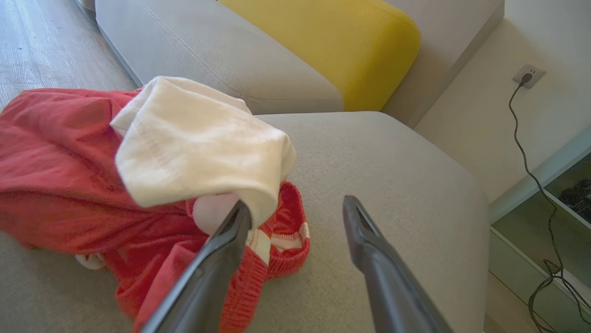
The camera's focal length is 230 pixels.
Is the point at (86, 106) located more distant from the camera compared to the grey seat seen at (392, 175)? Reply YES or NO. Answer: NO
